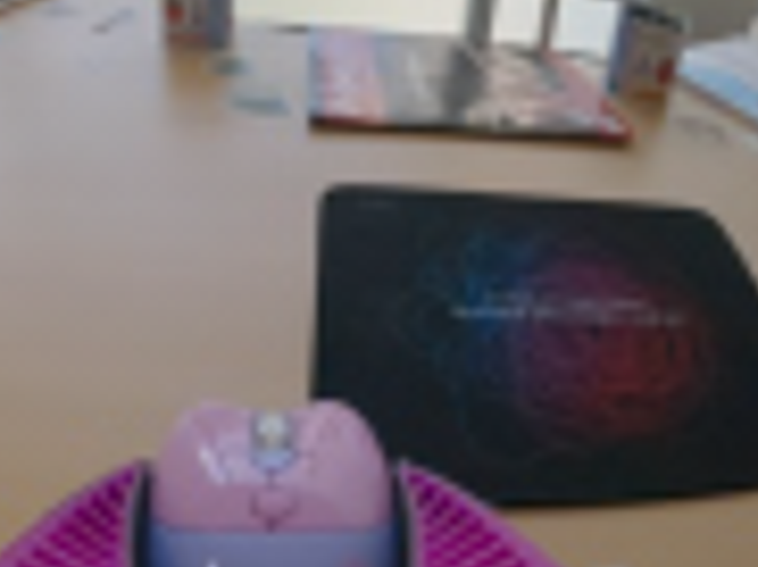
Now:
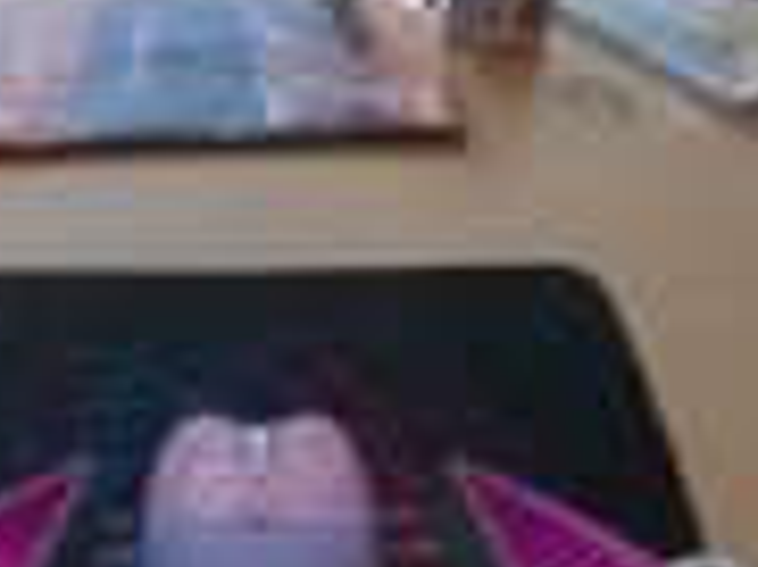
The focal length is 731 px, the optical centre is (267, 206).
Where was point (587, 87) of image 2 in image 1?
[696, 122]
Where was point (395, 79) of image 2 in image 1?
[584, 105]
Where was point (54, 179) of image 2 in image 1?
[390, 143]
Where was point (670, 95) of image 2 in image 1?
[749, 132]
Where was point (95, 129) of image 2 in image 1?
[408, 117]
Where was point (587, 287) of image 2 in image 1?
[713, 224]
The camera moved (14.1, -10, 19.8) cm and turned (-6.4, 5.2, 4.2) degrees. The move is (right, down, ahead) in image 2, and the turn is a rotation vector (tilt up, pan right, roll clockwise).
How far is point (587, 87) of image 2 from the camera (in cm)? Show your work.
In image 1: (696, 122)
Lens distortion: too large to triangulate
Depth by eye ~ 42.7 cm
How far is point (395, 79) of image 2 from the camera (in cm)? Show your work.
In image 1: (584, 105)
Lens distortion: too large to triangulate
Depth by eye ~ 40.8 cm
